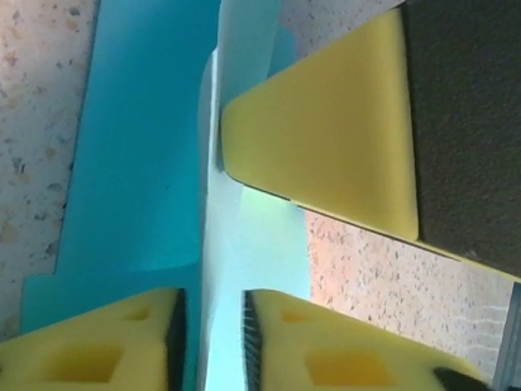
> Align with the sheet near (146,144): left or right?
I'm going with left.
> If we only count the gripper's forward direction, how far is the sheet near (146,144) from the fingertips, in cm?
Roughly 4 cm.
